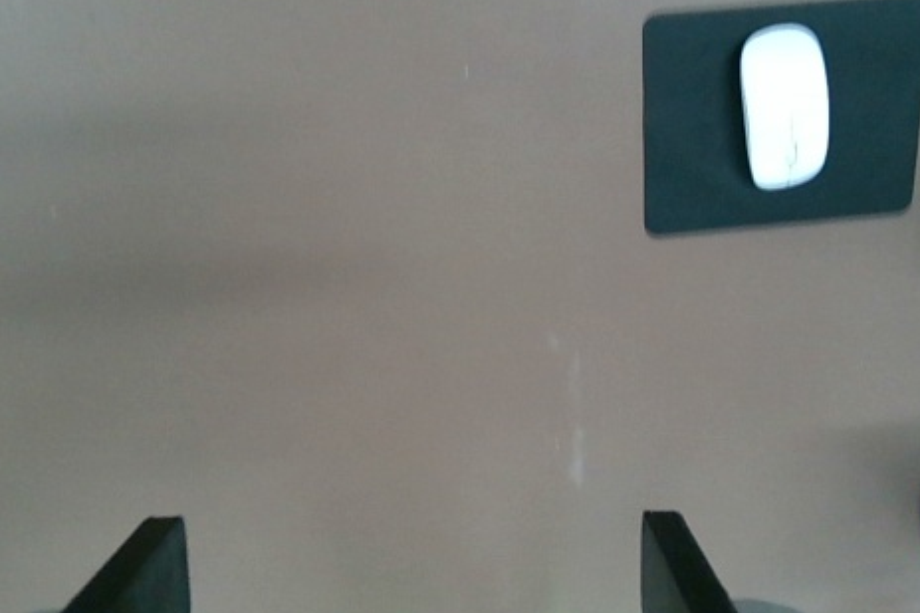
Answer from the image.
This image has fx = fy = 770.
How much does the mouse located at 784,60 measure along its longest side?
~11.5 centimeters

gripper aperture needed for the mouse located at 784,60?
~5.8 centimeters

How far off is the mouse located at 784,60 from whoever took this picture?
~52.8 centimeters

